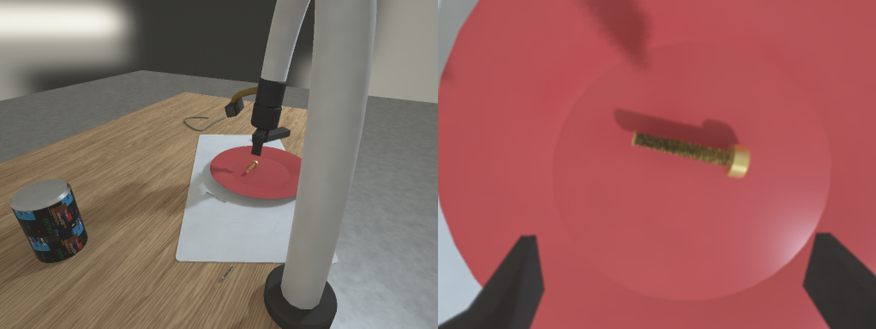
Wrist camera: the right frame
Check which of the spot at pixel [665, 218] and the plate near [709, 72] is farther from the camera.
That would be the spot at pixel [665, 218].
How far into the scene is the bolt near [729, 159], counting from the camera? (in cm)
About 13.8 cm from the camera.
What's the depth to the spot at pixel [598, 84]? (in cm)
Looks like 13.9 cm.
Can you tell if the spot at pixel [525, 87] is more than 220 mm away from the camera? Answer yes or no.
no
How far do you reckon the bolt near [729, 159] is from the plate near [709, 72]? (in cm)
Roughly 4.0 cm.
